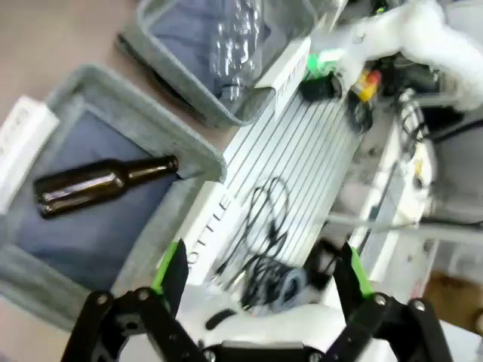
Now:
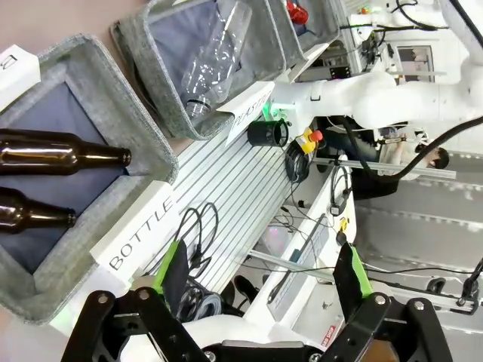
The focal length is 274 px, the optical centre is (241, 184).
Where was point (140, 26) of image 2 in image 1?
[140, 31]
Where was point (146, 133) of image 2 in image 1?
[184, 137]
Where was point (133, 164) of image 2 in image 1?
[183, 167]
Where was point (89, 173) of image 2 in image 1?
[141, 187]
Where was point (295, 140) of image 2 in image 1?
[350, 90]
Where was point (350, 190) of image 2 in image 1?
[418, 130]
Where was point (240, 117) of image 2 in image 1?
[281, 87]
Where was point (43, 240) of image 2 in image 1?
[109, 265]
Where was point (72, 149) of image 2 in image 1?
[114, 174]
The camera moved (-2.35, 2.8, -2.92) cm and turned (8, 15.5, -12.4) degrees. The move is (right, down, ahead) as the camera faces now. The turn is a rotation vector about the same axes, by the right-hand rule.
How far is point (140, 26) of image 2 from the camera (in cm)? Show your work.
Match in image 1: (140, 31)
Lens distortion: too large to triangulate
Depth: about 28.6 cm
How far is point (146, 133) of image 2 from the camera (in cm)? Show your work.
Match in image 1: (184, 137)
Lens distortion: too large to triangulate
Depth: about 32.6 cm
